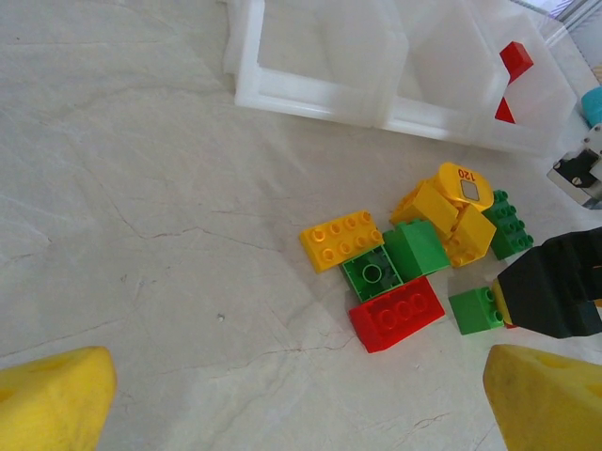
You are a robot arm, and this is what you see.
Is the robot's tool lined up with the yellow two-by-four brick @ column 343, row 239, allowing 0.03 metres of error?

nope

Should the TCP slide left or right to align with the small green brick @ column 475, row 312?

Right, no doubt.

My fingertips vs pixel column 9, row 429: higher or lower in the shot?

The fingertips are higher in the shot.

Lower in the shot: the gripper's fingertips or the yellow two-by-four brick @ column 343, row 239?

The gripper's fingertips are lower in the shot.

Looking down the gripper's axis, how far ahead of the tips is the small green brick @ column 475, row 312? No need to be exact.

I'd say 16 centimetres.

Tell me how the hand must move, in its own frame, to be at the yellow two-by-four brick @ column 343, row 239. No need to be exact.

Move the gripper 4 centimetres to the right, 6 centimetres down and 17 centimetres forward.

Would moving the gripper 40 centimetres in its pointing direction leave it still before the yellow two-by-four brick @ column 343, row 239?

nope

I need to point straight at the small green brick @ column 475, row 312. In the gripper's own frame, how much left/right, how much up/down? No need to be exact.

The sideways and vertical offset from the gripper's axis to the small green brick @ column 475, row 312 is 14 centimetres to the right and 11 centimetres down.

